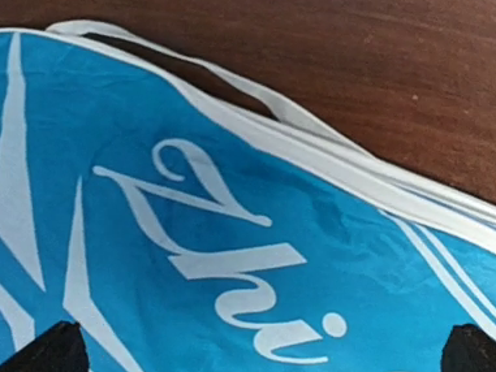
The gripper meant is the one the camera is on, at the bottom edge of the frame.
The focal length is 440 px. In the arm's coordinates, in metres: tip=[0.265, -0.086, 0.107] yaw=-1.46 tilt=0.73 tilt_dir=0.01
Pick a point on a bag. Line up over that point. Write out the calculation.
Bag: pixel (257, 275)
Going straight down, the gripper lands at: (248, 314)
Gap right in the picture ≈ 0.004 m
Gap up in the picture ≈ 0.018 m
Picture right, in the arm's axes = (cos(yaw), sin(yaw)) = (cos(-1.46), sin(-1.46)) = (0.111, -0.994)
Picture up, in the arm's axes = (-sin(yaw), cos(yaw)) = (0.994, 0.111)
Move = gap right × picture right + gap up × picture up = 0.004 × (0.111, -0.994) + 0.018 × (0.994, 0.111) = (0.018, -0.002) m
Target = tip + move = (0.265, -0.086) + (0.018, -0.002) = (0.283, -0.088) m
Distance to move = √(0.018² + (-0.002)²) = 0.018 m
Lined up before moving (within 0.02 m)? 0.018 < 0.02, so yes
